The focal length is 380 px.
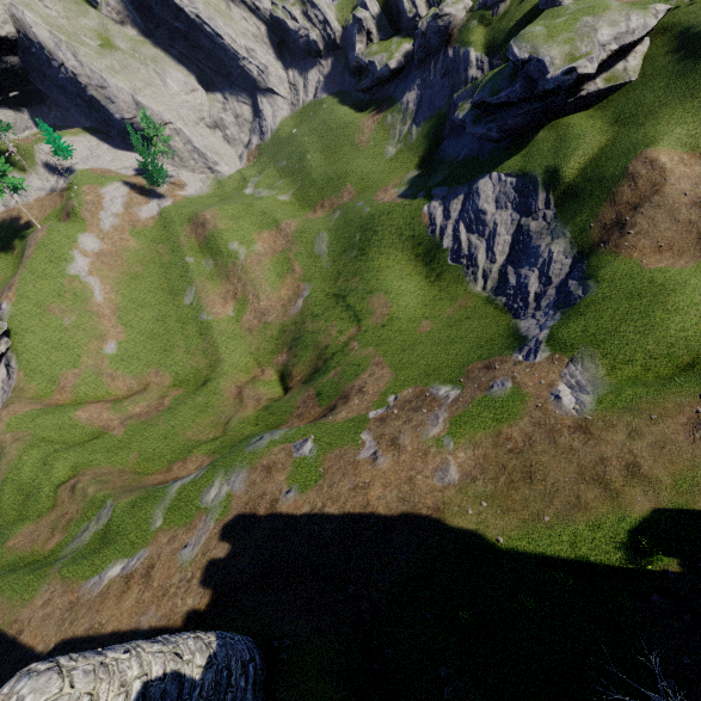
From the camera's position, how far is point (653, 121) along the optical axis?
30034 mm

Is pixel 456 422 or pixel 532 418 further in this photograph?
pixel 456 422

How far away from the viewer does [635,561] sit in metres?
14.9

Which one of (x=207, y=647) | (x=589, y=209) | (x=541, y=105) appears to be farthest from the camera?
(x=541, y=105)

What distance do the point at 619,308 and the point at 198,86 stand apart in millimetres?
77640

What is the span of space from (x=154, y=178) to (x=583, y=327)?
203 feet

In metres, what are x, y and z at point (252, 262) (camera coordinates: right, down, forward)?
(-13.19, -11.83, 51.14)

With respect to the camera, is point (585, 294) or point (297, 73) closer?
point (585, 294)

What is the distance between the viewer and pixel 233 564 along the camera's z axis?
69.0ft

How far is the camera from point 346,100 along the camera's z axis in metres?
64.5

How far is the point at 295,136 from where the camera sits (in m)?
65.2

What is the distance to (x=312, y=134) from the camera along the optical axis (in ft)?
209

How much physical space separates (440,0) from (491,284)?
48.0m

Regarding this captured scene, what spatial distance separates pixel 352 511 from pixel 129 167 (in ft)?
229

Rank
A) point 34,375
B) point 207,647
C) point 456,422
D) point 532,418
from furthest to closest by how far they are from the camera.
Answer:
point 34,375, point 456,422, point 532,418, point 207,647

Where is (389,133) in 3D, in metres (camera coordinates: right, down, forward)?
(5.76, -31.94, 56.56)

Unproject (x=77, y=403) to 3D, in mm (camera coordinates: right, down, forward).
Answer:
(-30684, 5927, 42175)

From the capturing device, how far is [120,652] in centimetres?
1088

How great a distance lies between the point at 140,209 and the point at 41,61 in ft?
103

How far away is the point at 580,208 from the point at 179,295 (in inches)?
1822

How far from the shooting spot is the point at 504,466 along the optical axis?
65.3 ft

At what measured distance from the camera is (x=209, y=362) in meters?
45.2

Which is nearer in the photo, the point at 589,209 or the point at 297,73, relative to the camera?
the point at 589,209
